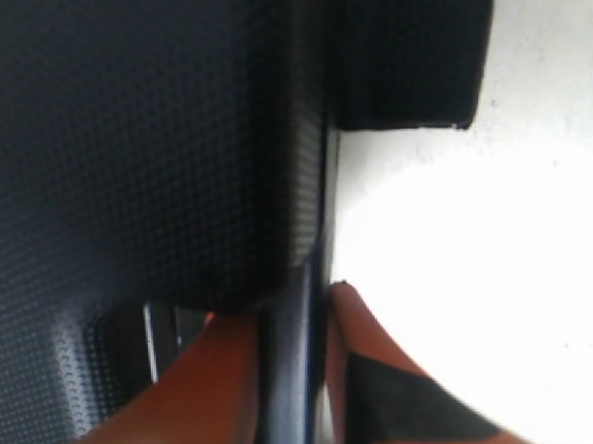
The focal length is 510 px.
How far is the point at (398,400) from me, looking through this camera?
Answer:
7.4 cm
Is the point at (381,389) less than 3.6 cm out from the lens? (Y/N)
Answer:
N
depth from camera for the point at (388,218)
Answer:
15.3 cm
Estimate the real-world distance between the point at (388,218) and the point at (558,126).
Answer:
5.1 cm
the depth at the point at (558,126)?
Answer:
13.3 cm
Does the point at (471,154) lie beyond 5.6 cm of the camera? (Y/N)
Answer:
Y
